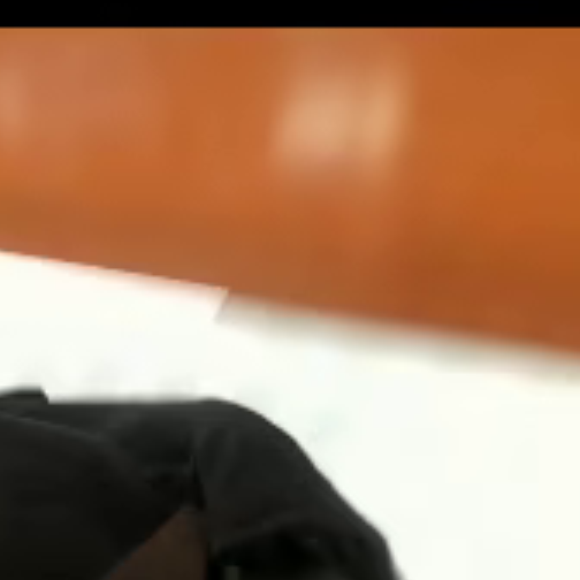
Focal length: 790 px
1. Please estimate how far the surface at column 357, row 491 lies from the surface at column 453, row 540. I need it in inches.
3 in
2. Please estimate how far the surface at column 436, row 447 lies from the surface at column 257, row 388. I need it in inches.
7 in
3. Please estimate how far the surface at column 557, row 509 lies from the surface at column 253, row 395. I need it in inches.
10 in
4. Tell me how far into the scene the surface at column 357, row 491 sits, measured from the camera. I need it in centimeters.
65 cm
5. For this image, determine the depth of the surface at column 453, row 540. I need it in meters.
0.62 m
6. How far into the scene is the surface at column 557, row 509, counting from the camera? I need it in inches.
24 in
